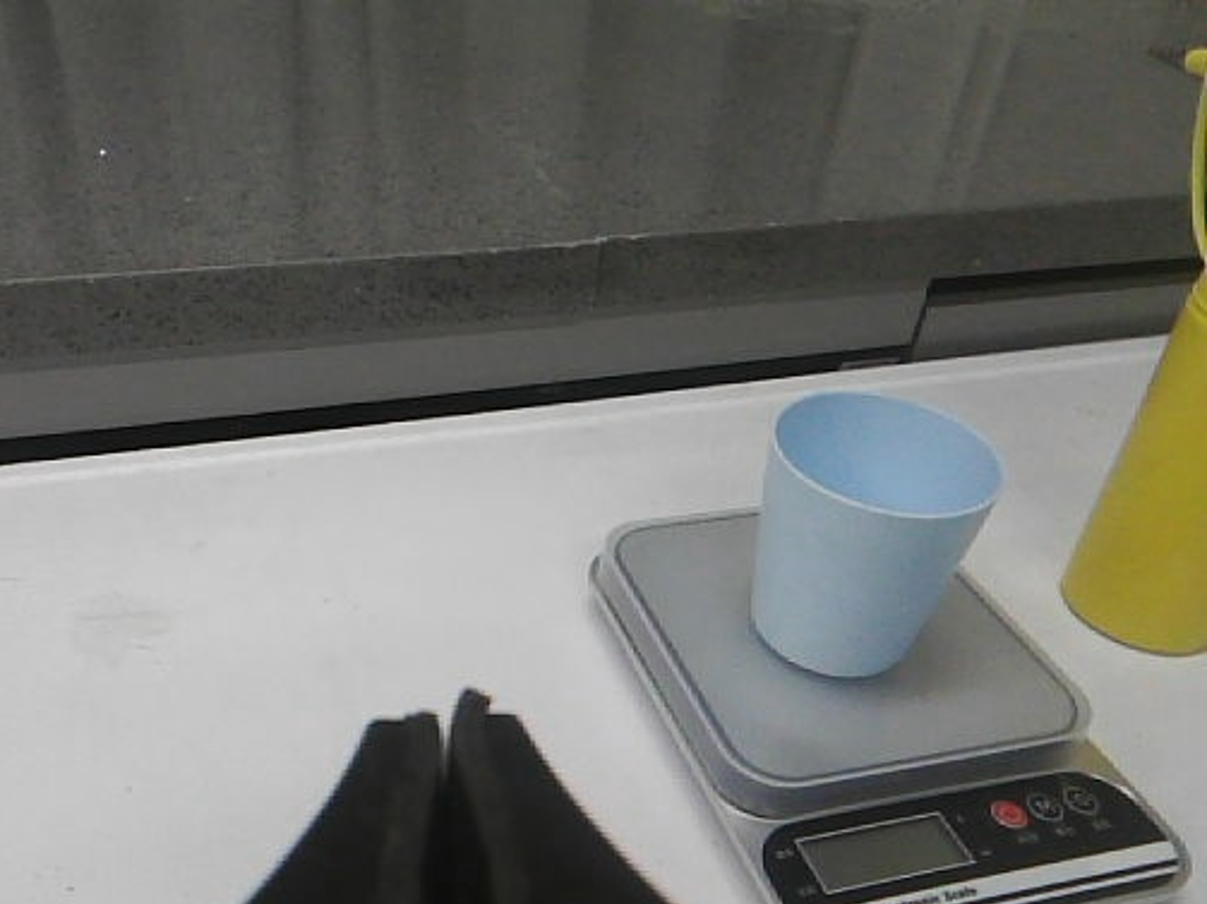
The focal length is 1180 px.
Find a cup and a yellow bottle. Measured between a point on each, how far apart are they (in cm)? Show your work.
Cup: at (879, 480), depth ≈ 42.8 cm
Yellow bottle: at (1136, 586), depth ≈ 49.0 cm
Gap across the image ≈ 13.4 cm
Depth gap = 49.0 - 42.8 = 6.2 cm
Total distance = √(gap across the image² + depth gap²) = √(13.4² + 6.2²) = 14.8 cm
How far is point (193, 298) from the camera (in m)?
0.531
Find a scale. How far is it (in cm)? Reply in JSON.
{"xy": [915, 809], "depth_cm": 39.9}
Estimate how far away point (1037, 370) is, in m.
0.693
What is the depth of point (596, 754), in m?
0.437
